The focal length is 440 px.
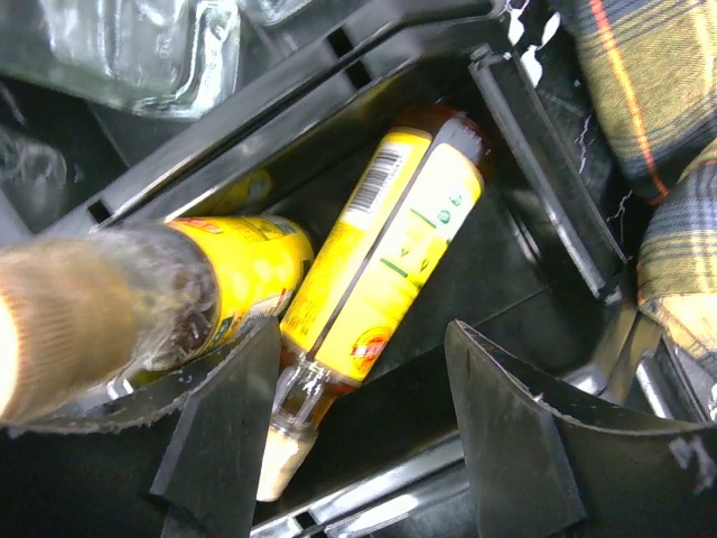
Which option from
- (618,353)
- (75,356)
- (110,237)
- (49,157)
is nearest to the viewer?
(75,356)

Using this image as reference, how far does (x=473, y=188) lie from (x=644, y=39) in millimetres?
71

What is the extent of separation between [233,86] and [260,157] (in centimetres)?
8.3

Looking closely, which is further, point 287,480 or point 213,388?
point 287,480

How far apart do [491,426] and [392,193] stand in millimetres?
86

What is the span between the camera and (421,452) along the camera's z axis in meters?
0.139

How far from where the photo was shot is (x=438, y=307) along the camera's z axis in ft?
0.688

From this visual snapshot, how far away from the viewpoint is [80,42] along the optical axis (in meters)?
0.152

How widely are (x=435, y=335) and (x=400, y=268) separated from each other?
0.073 meters

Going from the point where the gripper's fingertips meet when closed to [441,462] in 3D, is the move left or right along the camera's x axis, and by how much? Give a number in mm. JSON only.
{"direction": "right", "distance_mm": 27}

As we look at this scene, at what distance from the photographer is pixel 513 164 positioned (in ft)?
0.525

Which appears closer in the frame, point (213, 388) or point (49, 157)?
point (213, 388)

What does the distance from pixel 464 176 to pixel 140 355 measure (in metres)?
0.116

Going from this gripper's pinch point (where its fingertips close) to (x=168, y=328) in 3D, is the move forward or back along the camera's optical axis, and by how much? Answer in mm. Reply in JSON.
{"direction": "back", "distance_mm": 47}

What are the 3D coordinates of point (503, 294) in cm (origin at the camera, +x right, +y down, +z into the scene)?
(6.6, 1.0, 20.5)

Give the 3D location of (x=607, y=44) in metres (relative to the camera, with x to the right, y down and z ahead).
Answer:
(0.081, -0.076, 0.144)

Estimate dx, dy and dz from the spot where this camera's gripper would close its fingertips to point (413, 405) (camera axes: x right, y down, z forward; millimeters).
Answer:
(22, 32, 22)

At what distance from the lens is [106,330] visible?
0.271ft

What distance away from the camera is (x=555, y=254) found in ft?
0.566

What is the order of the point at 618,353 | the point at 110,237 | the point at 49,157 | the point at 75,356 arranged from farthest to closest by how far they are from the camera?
the point at 49,157, the point at 618,353, the point at 110,237, the point at 75,356

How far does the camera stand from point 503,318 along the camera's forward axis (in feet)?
0.667

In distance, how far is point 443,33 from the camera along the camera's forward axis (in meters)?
0.128

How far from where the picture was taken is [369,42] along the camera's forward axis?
0.390 feet

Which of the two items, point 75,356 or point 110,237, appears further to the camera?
point 110,237

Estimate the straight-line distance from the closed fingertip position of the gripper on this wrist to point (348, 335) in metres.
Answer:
0.003

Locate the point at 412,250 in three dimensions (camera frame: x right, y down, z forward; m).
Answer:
(0.017, -0.008, 0.151)

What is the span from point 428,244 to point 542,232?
5.2 cm
